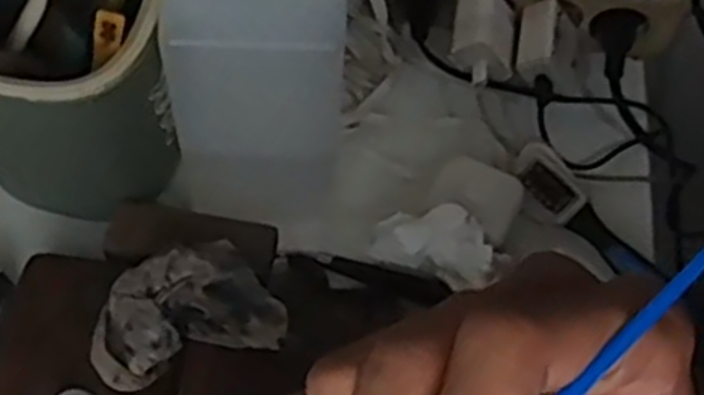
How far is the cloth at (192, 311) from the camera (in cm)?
49.9
